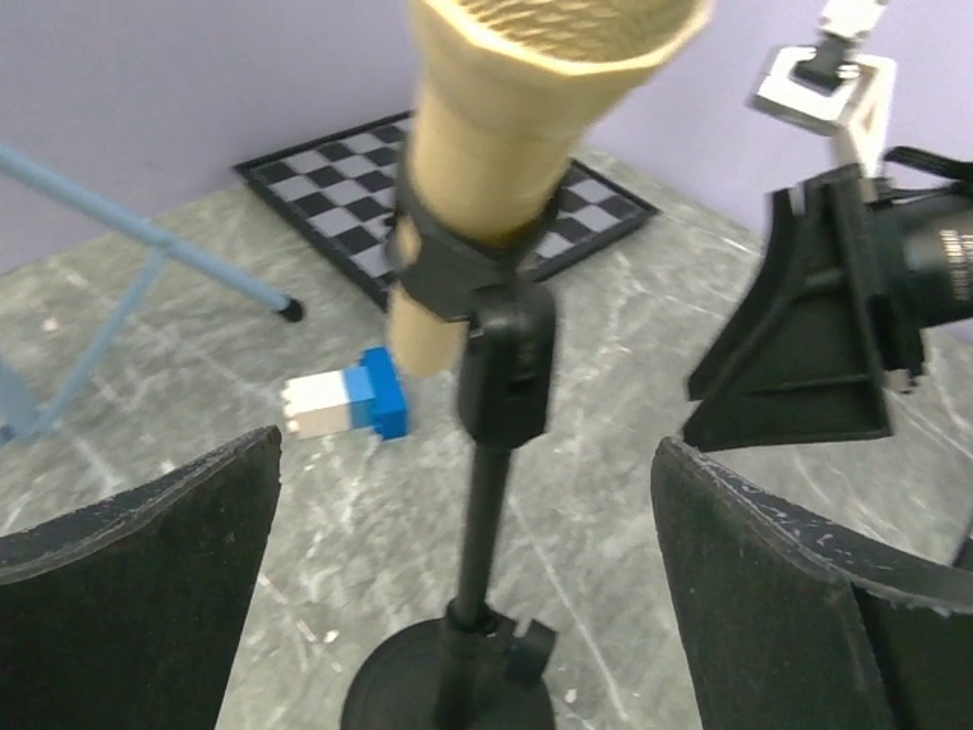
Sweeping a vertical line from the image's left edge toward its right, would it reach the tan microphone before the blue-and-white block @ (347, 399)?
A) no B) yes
A) no
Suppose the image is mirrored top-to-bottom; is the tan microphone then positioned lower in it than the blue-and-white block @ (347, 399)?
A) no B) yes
B) yes
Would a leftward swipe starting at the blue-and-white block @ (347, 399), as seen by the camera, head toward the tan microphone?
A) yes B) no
B) no
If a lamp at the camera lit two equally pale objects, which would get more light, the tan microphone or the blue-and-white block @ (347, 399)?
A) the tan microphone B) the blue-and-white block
A) the tan microphone
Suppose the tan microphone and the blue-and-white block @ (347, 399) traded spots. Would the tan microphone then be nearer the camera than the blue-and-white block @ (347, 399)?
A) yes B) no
B) no
